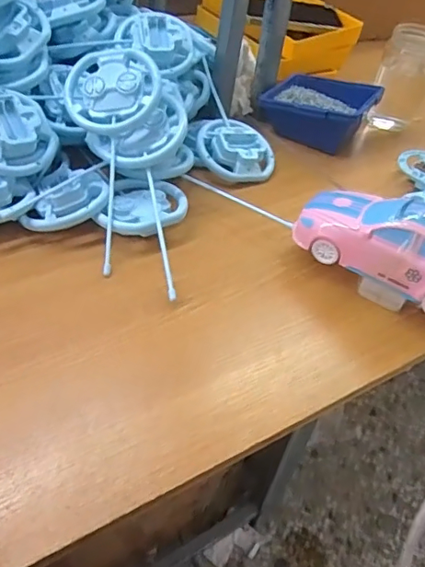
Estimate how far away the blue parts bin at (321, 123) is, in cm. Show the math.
Edge pixels: (257, 105), (362, 121)
True span ≈ 15.6 cm
Apparent span = √((362 - 257)² + (121 - 105)²) = 106 px
Focal length ≈ 530 px
Depth = focal length × true span / apparent span = 530 × 15.6 / 106 = 78.0 cm
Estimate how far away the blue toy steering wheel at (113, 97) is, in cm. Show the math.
Edge pixels: (64, 92), (161, 92)
True span ≈ 11.1 cm
Apparent span = 161 - 64 = 97 px
Depth = focal length × true span / apparent span = 530 × 11.1 / 97 = 60.6 cm
